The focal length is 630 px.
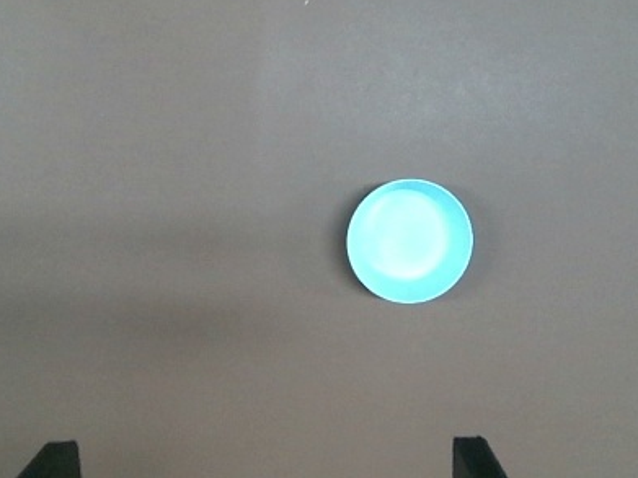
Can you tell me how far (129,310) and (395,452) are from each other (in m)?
0.319

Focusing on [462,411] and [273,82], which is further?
[462,411]

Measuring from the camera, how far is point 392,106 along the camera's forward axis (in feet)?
2.052

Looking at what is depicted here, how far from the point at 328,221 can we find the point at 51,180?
0.286 meters

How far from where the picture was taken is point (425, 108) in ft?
2.053

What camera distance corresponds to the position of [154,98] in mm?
624

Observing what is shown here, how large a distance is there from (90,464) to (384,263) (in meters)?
0.383

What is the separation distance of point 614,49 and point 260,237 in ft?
1.302

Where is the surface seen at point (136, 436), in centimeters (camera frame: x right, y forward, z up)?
(-19.6, 67.9, -21.2)

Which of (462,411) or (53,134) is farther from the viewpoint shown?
(462,411)

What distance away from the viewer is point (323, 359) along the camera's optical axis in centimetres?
66.6

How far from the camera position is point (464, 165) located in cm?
63.4

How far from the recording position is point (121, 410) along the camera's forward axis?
675 mm

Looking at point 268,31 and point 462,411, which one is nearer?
point 268,31

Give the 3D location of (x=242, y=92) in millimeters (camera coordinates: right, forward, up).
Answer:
(-76, 623, 146)

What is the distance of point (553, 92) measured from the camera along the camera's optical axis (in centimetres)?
62.3

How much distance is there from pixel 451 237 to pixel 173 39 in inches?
13.27

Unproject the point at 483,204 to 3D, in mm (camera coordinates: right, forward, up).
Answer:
(167, 641, 35)

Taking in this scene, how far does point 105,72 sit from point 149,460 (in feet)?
1.349

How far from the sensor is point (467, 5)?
61.0cm

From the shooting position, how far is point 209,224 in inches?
25.34
